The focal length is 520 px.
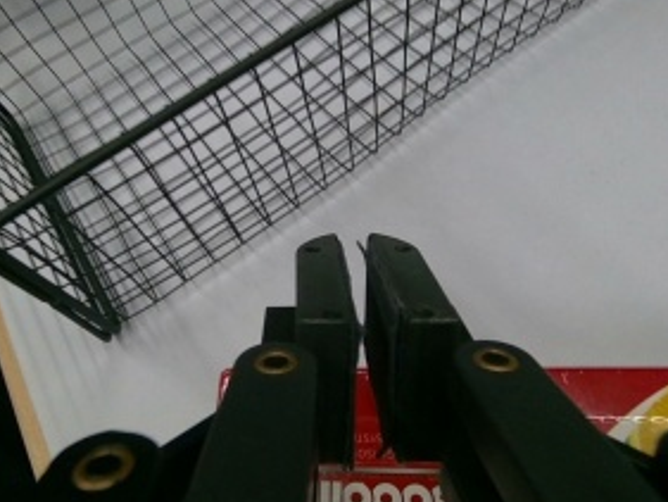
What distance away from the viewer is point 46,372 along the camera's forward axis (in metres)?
0.197

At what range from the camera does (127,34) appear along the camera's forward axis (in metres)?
0.282

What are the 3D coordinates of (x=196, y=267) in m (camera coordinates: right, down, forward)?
(-0.057, 0.007, 0.211)

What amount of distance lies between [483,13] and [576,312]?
0.148 metres

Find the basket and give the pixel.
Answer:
(198, 86)

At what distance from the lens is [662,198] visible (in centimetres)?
19.8

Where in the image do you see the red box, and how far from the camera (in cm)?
(638, 388), 10.2 cm

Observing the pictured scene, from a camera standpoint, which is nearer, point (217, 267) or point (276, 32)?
point (217, 267)

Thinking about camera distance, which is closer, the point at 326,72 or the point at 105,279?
the point at 105,279

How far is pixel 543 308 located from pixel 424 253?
46 mm

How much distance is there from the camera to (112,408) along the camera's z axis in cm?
18.8

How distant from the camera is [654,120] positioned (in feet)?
0.703

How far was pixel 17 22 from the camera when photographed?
0.966 ft

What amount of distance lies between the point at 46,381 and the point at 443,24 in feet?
0.786

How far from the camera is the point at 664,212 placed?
0.642ft

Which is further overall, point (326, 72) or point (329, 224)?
point (326, 72)

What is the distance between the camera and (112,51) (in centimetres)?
27.7

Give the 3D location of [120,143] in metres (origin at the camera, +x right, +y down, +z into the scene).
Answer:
(-0.057, -0.028, 0.134)

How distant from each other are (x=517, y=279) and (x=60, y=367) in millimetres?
177
